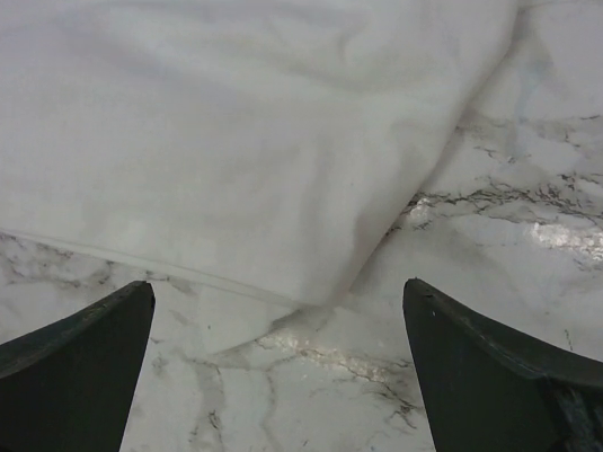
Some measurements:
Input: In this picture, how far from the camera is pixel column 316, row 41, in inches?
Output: approx. 9.9 inches
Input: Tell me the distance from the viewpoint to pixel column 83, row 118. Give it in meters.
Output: approx. 0.277 meters
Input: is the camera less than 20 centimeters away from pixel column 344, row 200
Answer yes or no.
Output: no
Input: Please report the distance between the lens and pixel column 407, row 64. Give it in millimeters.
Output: approx. 242 millimeters
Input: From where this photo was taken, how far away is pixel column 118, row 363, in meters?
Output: approx. 0.119 meters
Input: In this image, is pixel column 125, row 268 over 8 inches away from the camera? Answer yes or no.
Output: yes
